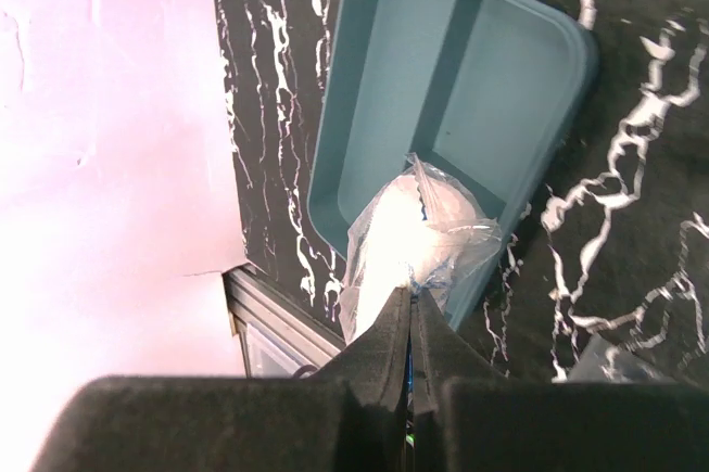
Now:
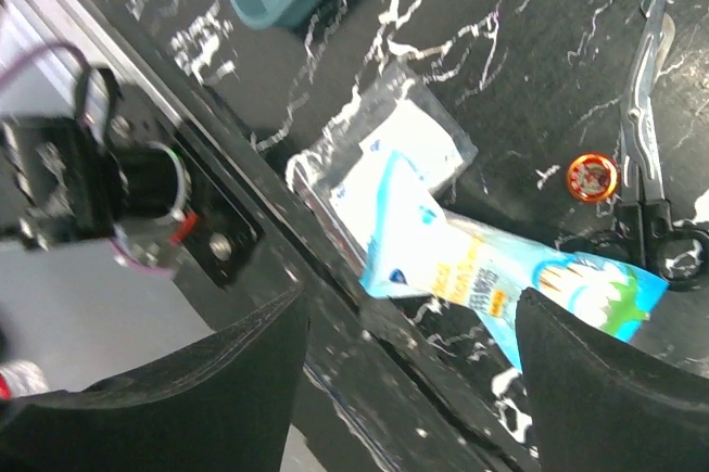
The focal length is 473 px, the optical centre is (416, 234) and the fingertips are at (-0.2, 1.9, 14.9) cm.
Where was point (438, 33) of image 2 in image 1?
[622, 301]
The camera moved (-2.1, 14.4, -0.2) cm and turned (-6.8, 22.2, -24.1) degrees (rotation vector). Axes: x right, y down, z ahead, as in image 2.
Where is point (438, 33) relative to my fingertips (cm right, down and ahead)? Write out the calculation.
Same point in image 1: (622, 301)
Lens distortion: small
Without the rotation = (622, 301) rotated by (6.8, -22.2, 24.1) degrees = (401, 277)
Shift in y = 277 − 33 = 244 px
Pixels from centre = 277 − 234 = 43 px
Depth = (focal length × move down − pixels from centre × move ahead) ÷ shift = (473 × 14.4 − 43 × (-0.2)) ÷ 244 = (6811.2 − (-8.6)) ÷ 244 = 6819.8 ÷ 244 = 27.9 cm
Right of the camera = (x − centre x) × depth ÷ focal length = (438 − 416) × 27.9 ÷ 473 = 1.3 cm
Down from the camera = (y − centre y) × depth ÷ focal length = (33 − 234) × 27.9 ÷ 473 = -11.9 cm
From the fingertips = (right, down, depth) − fingertips = (1.3, -11.9, 27.9) − (-0.2, 1.9, 14.9) = (1.5, -13.8, 13.0) cm
Between the fingers? no
